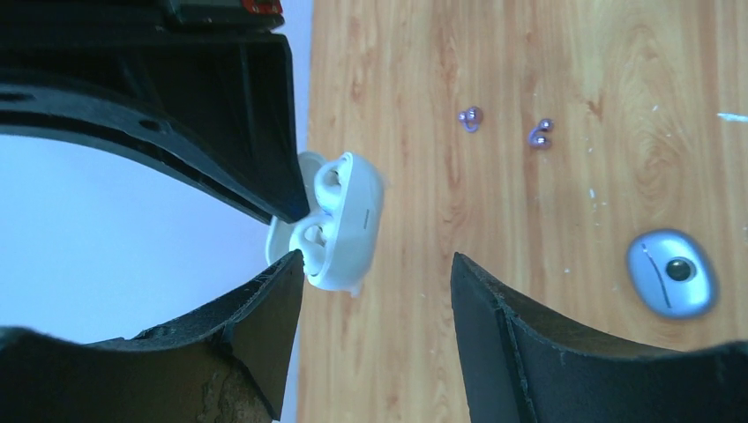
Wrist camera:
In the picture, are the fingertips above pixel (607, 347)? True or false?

True.

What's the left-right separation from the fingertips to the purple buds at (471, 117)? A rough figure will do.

10 cm right.

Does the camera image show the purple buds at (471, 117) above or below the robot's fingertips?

Above.

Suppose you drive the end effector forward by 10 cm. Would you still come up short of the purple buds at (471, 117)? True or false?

True.

